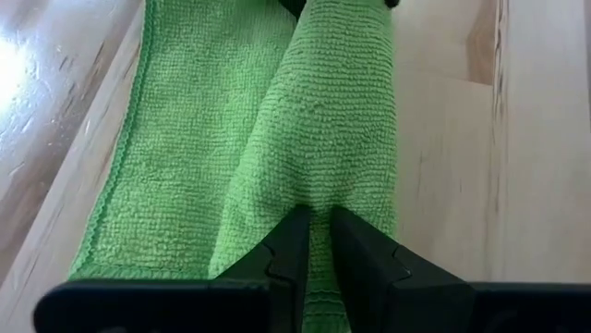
For a student exercise: find the displacement, in the gripper frame, from the fingertips to the towel at pixel (175,157).
left: 61 millimetres; up: 17 millimetres; forward: 22 millimetres
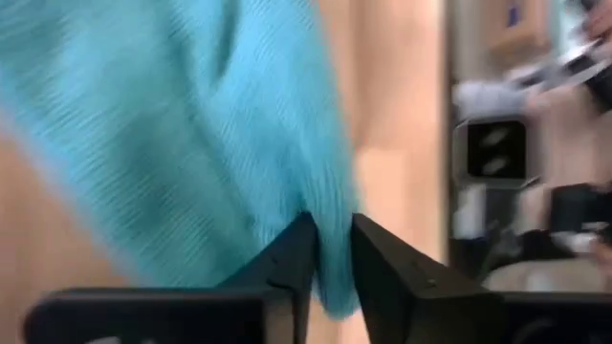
For a student exercise: find the displacement, in the gripper frame, from the fingertips to the teal cloth at pixel (325,206).
left: 5 millimetres; up: 11 millimetres; back: 5 millimetres
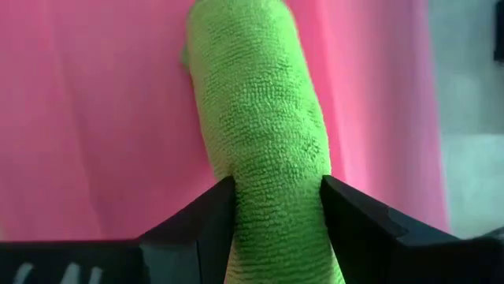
For a student exercise: find the displacement, in the gripper frame, from the fingertips to the rolled lime green towel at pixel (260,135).
left: 7 millimetres; up: 24 millimetres; back: 2 millimetres
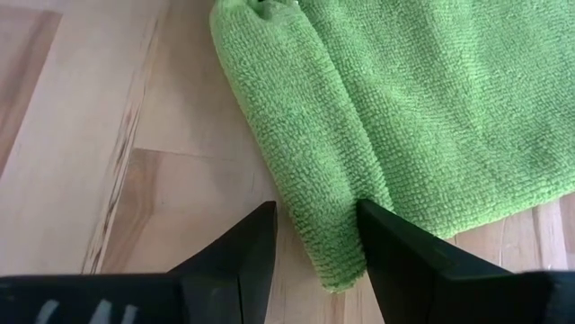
For a student exercise: find the displacement, in the gripper frame, from the fingertips to the green towel at pixel (296,135).
left: 8 millimetres; up: 26 millimetres; forward: 12 millimetres
